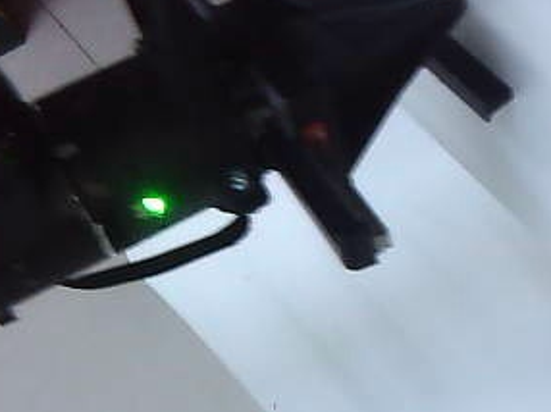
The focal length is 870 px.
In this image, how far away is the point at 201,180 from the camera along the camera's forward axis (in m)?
0.299

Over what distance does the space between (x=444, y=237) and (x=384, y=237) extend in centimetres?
29.3

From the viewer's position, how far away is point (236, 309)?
22.24 inches

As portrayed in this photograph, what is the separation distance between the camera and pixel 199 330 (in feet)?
1.851

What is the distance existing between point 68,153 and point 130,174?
0.064ft

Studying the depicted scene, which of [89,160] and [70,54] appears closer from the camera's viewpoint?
[89,160]

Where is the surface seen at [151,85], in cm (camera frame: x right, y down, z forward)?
(-3.9, -3.8, 29.6)

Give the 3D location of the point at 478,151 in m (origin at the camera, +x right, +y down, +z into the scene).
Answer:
(0.096, -0.027, 0.413)

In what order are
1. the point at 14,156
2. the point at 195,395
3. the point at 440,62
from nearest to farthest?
the point at 14,156 → the point at 440,62 → the point at 195,395

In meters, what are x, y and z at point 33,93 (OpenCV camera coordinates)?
(-0.488, -0.227, 1.943)

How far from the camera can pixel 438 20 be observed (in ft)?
1.067

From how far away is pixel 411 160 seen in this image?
59.5 centimetres

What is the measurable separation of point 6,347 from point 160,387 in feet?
0.973

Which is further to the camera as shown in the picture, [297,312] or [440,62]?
[297,312]

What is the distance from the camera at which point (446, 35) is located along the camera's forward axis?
1.193 ft

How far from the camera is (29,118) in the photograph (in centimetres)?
29.1

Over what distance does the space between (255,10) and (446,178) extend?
0.294m

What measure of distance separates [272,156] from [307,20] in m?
0.052

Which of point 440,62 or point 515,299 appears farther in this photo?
point 515,299

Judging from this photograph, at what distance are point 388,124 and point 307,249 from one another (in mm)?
111

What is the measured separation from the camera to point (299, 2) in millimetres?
320

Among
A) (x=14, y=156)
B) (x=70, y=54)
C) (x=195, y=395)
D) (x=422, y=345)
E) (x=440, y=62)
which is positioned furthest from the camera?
(x=70, y=54)

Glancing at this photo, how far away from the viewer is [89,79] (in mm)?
306
